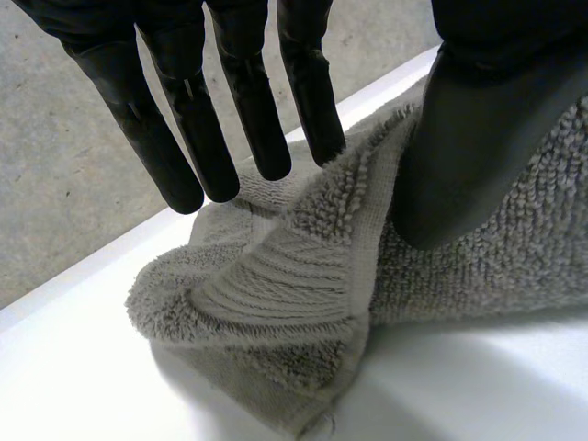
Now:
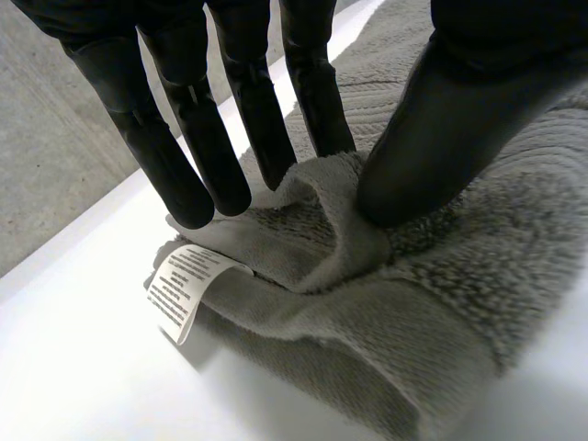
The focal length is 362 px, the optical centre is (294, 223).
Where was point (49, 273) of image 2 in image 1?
[147, 245]
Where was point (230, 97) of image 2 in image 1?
hidden
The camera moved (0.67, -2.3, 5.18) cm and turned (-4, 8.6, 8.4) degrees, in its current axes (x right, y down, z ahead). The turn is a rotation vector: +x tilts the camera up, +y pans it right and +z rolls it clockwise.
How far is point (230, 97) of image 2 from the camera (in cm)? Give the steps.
Same point in image 1: hidden, so can't triangulate
Depth ≈ 67.3 cm
